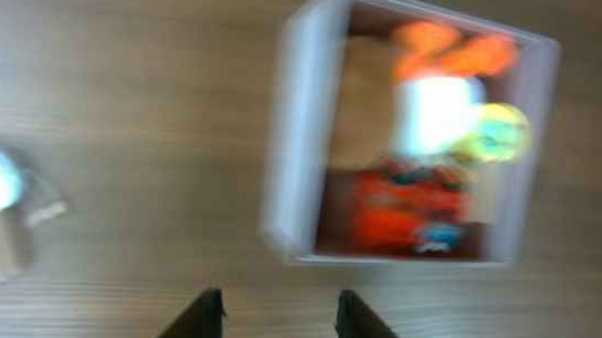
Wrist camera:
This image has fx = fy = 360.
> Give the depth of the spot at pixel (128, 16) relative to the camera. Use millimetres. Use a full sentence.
The distance between the lens and the spot at pixel (128, 16) is 282 mm.
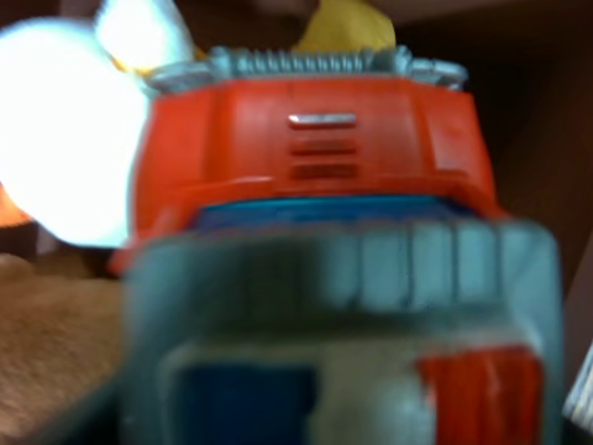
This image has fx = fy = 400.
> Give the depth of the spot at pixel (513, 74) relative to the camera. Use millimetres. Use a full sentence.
The distance between the lens and the spot at pixel (513, 74) is 145 mm.
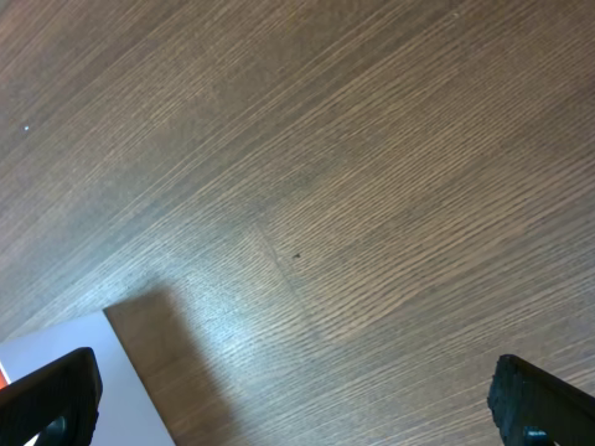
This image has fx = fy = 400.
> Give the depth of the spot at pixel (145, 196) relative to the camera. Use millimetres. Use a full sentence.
The distance between the lens and the spot at pixel (145, 196) is 317 mm.
